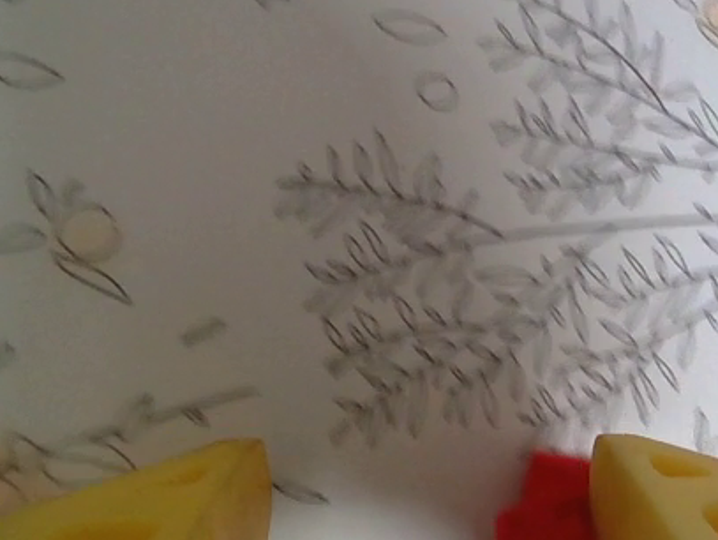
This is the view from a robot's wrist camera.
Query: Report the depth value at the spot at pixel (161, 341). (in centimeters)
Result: Roughly 10 centimeters from the viewpoint.
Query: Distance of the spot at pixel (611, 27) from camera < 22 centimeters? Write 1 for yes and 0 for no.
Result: 1
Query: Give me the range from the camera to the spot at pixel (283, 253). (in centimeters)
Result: Estimated at 10 centimeters.
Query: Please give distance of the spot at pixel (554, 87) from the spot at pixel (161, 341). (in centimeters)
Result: Somewhere around 7 centimeters.
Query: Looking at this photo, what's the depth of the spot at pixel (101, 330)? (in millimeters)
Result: I'd say 95 millimeters.
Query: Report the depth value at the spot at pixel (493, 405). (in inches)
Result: It's roughly 4 inches from the lens.
